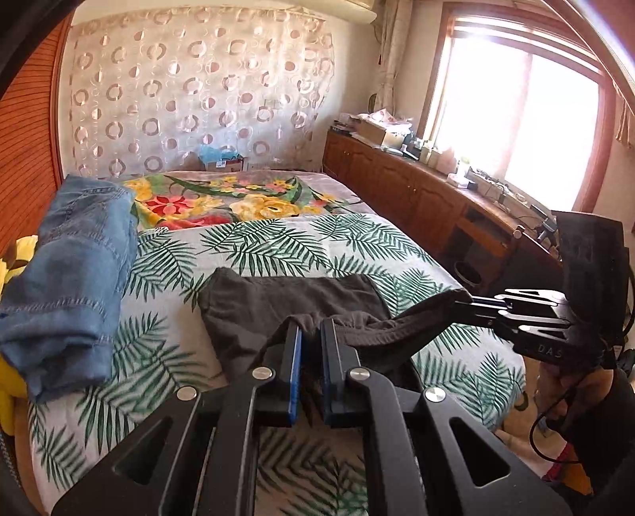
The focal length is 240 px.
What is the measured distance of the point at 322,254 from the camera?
386mm

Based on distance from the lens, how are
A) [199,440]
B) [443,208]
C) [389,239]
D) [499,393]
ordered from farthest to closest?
1. [443,208]
2. [389,239]
3. [499,393]
4. [199,440]

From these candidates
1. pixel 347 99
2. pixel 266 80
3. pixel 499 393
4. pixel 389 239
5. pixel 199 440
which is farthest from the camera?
pixel 347 99

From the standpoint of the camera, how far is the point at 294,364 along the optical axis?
0.086 m

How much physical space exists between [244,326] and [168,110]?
6.242ft

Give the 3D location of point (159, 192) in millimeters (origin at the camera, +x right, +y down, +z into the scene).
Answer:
(-719, -357, 967)

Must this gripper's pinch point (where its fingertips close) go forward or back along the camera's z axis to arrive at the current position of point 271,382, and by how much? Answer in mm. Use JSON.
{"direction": "back", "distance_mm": 54}

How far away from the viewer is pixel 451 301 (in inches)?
6.85

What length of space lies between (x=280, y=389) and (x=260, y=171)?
1.453 metres

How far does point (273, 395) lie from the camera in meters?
0.073

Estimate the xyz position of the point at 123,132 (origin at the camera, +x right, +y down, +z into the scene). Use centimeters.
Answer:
(-140.4, -101.4, 121.8)

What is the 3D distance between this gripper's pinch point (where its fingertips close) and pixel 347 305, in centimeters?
16.8

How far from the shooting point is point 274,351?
3.90 inches

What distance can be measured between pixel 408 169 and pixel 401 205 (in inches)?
9.74

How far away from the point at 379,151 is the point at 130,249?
1700mm

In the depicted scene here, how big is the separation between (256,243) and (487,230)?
4.055 feet

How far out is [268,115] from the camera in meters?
1.695

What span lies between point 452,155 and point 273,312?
165.2 centimetres

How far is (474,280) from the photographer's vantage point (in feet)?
4.347

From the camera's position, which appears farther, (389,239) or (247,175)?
(247,175)

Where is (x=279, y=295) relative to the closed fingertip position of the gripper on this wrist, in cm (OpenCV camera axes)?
(-3.8, -0.3, 15.7)

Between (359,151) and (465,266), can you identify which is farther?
(359,151)

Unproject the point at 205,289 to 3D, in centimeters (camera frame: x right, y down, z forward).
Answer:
(-12.4, 2.5, 26.9)

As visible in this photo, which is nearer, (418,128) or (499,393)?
(499,393)

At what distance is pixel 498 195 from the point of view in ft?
3.805

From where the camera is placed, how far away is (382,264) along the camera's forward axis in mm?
398

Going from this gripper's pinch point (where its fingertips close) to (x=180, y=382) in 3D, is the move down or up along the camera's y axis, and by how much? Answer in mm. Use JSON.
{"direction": "down", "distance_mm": 72}
